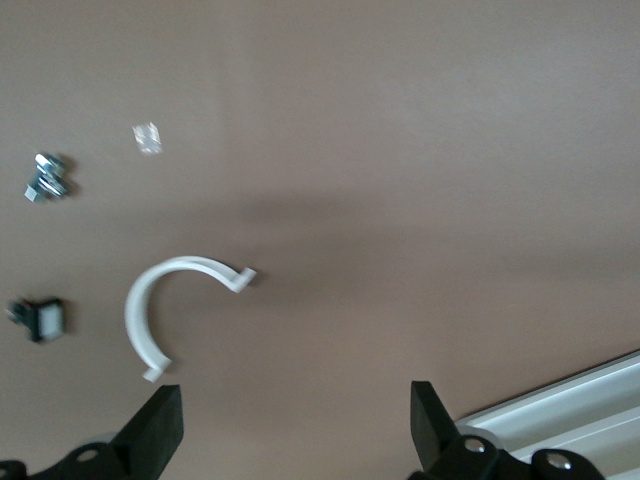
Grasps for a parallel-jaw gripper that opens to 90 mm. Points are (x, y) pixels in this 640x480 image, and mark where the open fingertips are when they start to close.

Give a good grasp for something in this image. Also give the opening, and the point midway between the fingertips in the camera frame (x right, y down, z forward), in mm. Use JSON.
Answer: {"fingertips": [[9, 300], [66, 323]], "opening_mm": 78, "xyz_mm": [-366, 86, 493]}

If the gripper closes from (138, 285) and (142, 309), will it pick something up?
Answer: No

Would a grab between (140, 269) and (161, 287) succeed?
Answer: Yes

